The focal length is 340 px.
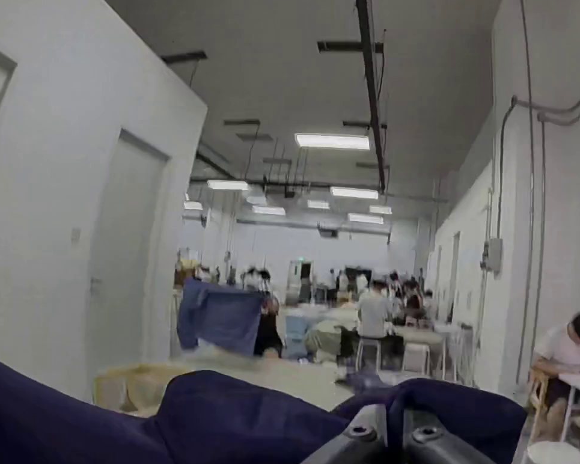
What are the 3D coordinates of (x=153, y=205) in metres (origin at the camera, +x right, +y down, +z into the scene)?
(-1.447, -0.289, 3.494)

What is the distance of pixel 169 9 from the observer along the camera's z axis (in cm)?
502.9

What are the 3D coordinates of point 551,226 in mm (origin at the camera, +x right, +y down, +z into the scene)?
(2487, -103, 2620)

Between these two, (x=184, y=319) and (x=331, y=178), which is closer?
(x=184, y=319)

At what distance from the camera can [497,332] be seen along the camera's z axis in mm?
2906

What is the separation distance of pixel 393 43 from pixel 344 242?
4142mm

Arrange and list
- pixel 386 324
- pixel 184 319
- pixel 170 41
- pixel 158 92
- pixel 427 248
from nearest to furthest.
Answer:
1. pixel 184 319
2. pixel 158 92
3. pixel 386 324
4. pixel 170 41
5. pixel 427 248

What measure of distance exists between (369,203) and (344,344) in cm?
357.7

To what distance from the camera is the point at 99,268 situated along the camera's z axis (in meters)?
2.784

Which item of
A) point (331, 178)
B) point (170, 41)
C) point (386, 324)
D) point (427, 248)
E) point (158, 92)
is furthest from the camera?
point (331, 178)

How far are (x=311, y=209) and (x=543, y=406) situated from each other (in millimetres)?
6384

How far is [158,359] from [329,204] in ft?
16.798

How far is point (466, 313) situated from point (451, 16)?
448.6cm

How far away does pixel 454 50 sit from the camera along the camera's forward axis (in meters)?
4.799

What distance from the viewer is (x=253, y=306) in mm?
2466

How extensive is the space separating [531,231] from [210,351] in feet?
10.606

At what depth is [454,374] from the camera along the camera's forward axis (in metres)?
4.049

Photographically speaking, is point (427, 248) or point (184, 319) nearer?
point (184, 319)

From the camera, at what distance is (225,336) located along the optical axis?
97.01 inches

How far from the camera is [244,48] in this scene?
6.015 metres

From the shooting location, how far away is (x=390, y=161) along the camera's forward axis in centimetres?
768.3

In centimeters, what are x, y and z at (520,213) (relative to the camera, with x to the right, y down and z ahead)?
(220.4, -22.6, 279.0)

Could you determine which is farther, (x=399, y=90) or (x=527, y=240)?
(x=399, y=90)
